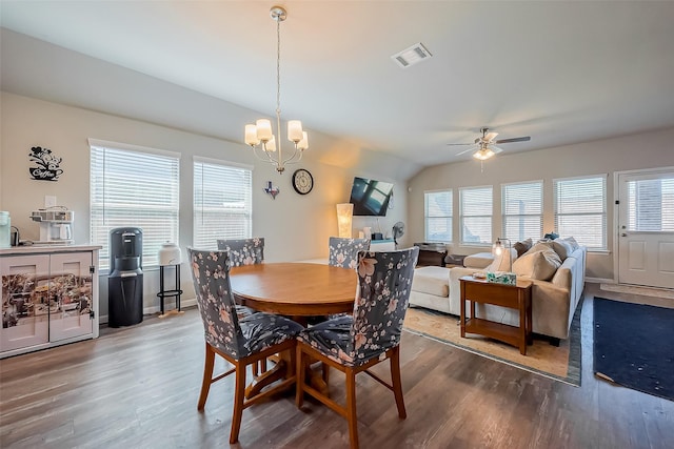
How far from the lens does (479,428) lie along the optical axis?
1571mm

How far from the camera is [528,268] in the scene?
110 inches

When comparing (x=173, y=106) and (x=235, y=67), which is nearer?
(x=235, y=67)

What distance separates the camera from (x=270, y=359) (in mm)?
2391

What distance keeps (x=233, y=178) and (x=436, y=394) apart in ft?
12.4

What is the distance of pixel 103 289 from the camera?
3.15 m

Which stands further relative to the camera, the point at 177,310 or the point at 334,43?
the point at 177,310

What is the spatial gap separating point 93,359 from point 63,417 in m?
0.83

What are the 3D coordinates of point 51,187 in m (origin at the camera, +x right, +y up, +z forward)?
(-2.97, 0.38, 2.87)

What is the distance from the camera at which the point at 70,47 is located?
2.49m

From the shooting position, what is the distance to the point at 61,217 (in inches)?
106

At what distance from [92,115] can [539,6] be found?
434cm

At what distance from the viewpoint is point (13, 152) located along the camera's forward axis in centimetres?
267

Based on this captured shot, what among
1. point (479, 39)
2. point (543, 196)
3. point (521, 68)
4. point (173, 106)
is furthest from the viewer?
point (543, 196)

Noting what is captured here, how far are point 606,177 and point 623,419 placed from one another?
5.18m

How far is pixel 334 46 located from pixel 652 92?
12.7 feet

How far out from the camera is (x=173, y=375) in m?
2.10

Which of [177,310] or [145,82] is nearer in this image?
[145,82]

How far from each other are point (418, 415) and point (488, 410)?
0.45 meters

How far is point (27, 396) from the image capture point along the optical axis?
1825 mm

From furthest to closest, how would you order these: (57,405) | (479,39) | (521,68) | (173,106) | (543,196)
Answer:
(543,196), (173,106), (521,68), (479,39), (57,405)

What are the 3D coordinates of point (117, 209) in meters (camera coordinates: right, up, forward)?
(-2.59, 0.17, 3.26)

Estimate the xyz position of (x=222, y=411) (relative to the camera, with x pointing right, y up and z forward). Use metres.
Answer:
(-0.71, -1.17, 1.72)
